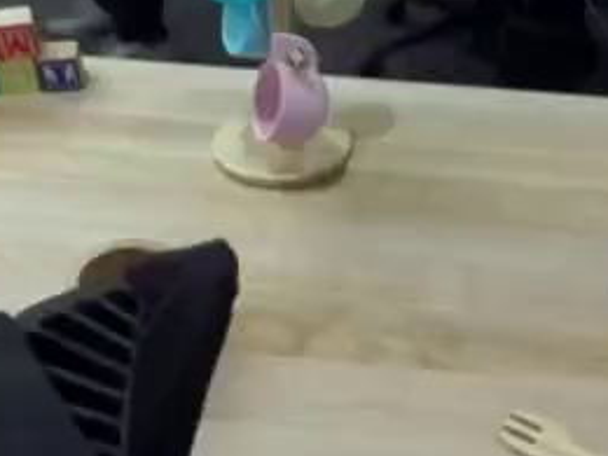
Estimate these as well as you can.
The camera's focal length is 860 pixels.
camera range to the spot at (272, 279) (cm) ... 53.6
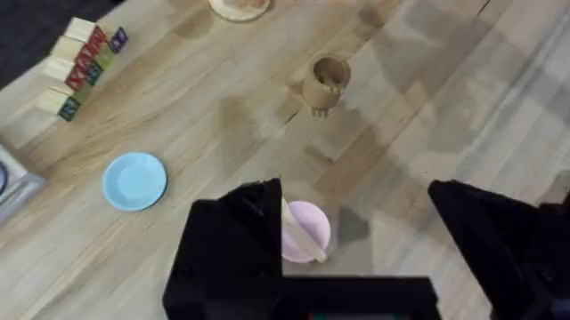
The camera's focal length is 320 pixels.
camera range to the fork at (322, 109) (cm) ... 48.2
